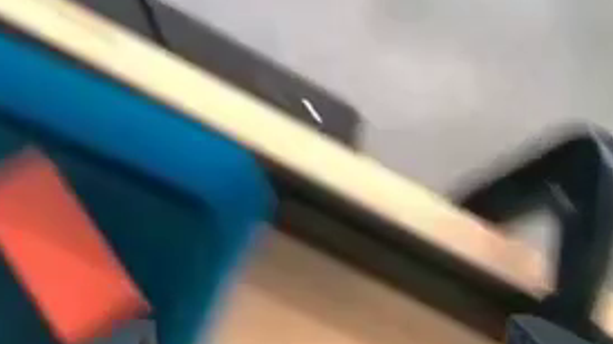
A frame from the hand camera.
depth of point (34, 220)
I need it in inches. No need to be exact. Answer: 9
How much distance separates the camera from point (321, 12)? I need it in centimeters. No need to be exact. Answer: 123
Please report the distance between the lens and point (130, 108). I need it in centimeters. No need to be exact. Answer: 22
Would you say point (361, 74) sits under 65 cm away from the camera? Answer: no
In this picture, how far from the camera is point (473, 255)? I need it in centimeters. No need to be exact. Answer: 31
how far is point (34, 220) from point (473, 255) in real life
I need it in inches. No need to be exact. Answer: 7
